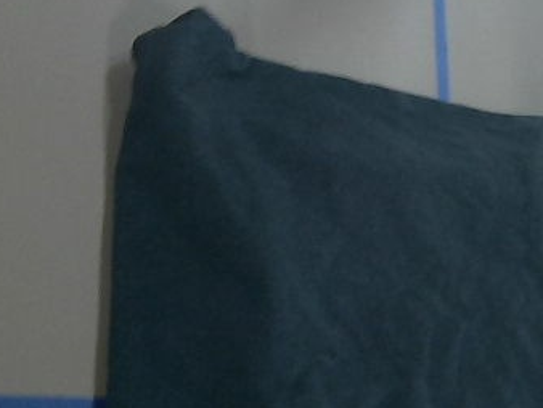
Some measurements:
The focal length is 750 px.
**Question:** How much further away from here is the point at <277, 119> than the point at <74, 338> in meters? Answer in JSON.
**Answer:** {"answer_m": 0.065}

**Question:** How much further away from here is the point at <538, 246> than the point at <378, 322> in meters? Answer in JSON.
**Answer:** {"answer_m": 0.066}

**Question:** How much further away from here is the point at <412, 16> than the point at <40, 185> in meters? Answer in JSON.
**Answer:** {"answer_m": 0.131}

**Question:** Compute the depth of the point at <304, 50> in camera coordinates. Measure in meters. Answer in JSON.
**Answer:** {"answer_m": 0.437}

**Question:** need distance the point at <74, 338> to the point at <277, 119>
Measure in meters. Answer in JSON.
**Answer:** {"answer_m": 0.152}

